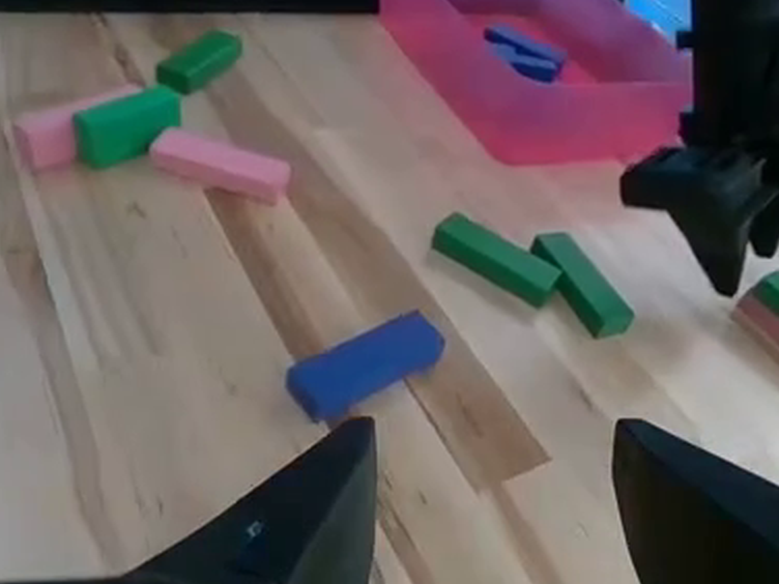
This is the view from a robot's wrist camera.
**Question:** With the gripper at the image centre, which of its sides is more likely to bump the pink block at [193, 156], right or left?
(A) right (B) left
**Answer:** B

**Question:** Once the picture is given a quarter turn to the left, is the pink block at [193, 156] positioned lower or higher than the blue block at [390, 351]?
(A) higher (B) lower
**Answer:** B

